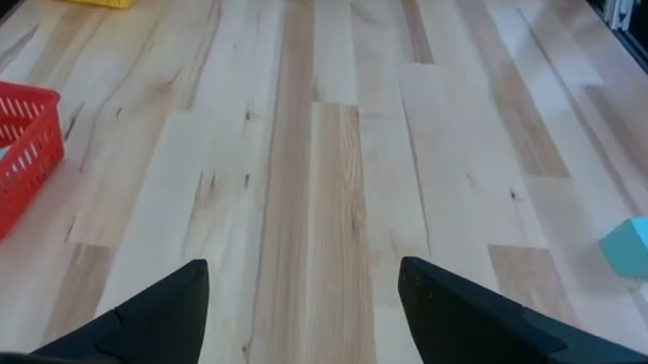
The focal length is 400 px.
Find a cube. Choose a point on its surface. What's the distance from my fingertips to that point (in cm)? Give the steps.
Where the fingertips would meet: pixel (304, 277), depth ≈ 11.0 cm
Cube: pixel (627, 242), depth ≈ 27.0 cm
Forward = object depth − fingertip depth = 27.0 − 11.0 = 16.0 cm
Right of the fingertips ≈ 23.8 cm
Down from the fingertips ≈ 0.5 cm
Distance = √(forward² + right² + down²) = √(16.0² + 23.8² + 0.5²) = 28.7 cm
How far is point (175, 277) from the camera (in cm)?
9.2
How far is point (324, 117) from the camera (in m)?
0.367
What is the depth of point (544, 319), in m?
0.069
